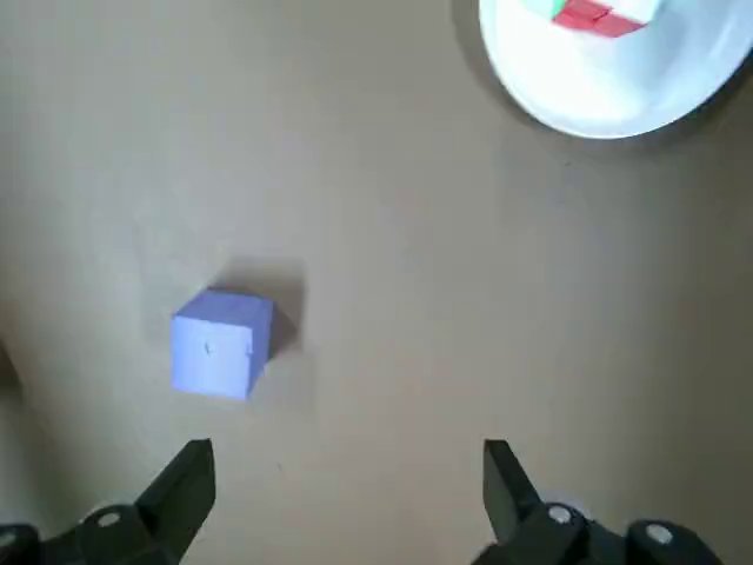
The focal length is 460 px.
If you push the purple block at [220, 332] sideways from its right side, as seen from the camera, does it move toward the gripper or away from the gripper?

away from the gripper

If air were blown at the purple block at [220, 332] from the outside inward toward the photo's middle, which way would the purple block at [220, 332] be pushed, left or right?

right

